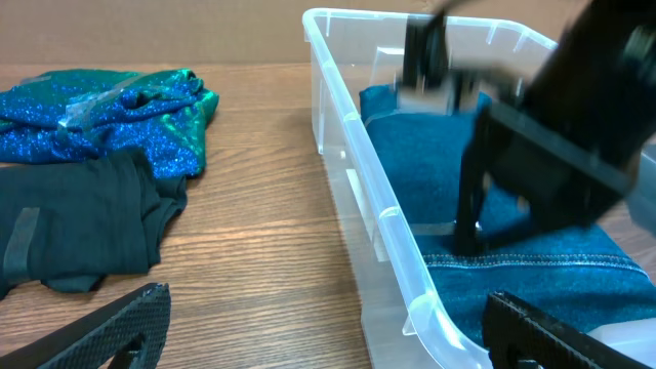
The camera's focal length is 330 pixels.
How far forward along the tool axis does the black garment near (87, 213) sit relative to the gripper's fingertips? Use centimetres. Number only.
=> 14.8
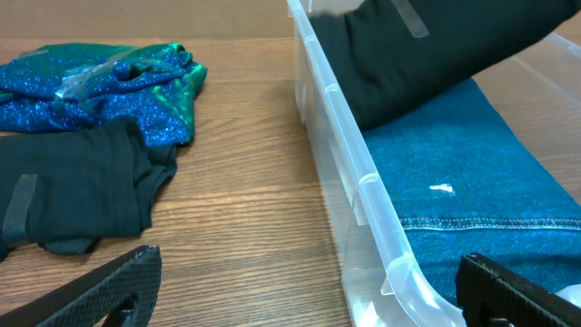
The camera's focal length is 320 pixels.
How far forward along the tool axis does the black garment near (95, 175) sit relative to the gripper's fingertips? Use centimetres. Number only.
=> 15.3
